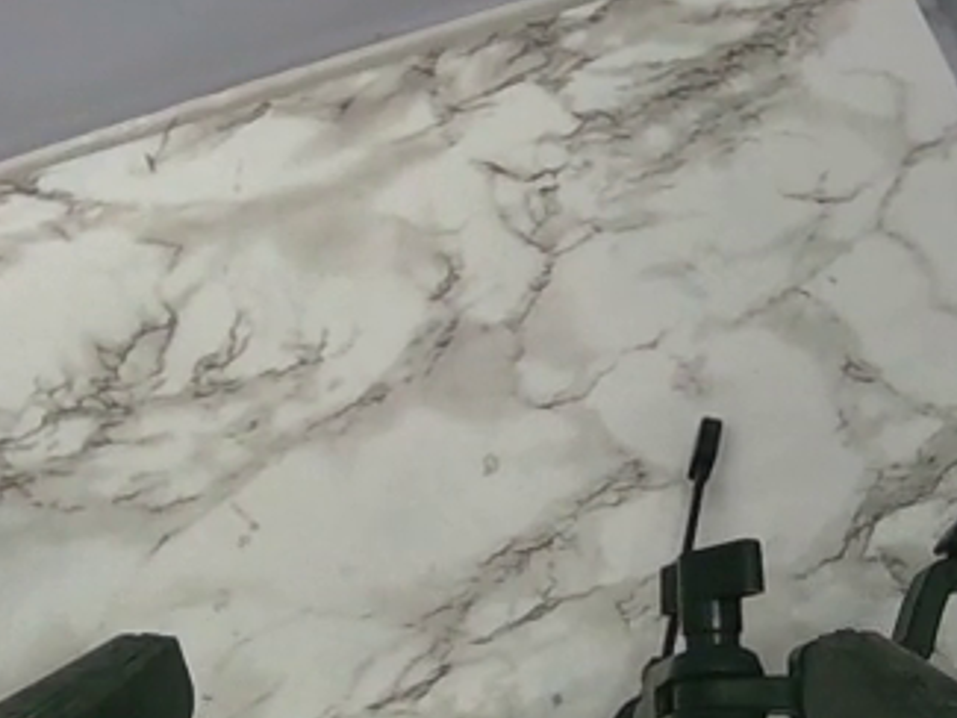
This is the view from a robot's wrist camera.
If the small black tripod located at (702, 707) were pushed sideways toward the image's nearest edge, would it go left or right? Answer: Right.
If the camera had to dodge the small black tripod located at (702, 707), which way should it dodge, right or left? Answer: Left.
